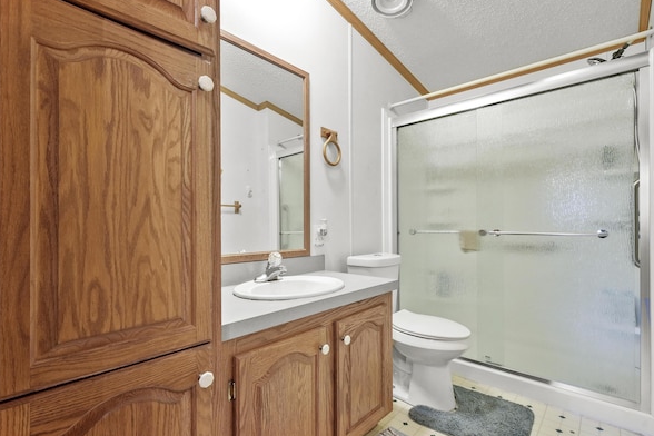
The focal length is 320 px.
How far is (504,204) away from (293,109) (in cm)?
147

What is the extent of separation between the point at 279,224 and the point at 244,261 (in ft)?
0.96

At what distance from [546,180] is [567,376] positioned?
1151mm

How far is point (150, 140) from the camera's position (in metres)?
0.75

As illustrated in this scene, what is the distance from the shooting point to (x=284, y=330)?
41.9 inches

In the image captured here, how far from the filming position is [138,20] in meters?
0.72

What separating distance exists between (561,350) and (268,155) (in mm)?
2024

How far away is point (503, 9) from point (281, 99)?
1.49 metres

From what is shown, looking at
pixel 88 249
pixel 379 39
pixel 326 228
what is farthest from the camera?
pixel 379 39

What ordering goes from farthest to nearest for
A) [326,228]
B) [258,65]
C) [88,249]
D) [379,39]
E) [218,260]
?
[379,39] > [326,228] > [258,65] > [218,260] > [88,249]

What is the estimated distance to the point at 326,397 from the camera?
47.7 inches

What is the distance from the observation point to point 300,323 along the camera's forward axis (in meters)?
1.12

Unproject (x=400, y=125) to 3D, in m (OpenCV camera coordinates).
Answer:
(0.59, -0.73, 2.50)

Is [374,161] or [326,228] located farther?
[374,161]

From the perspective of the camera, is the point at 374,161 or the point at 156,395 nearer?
the point at 156,395

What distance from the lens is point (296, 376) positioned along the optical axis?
1.10 meters

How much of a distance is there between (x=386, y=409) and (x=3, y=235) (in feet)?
5.18

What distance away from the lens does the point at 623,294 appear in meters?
1.64

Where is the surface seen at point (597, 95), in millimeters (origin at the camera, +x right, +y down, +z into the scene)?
(1488, -674, 1717)

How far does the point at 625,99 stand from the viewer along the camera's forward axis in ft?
5.36

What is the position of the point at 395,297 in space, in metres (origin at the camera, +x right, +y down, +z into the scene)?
(0.54, 0.63, 2.48)

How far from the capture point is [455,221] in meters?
2.26

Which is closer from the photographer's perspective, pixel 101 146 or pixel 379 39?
pixel 101 146
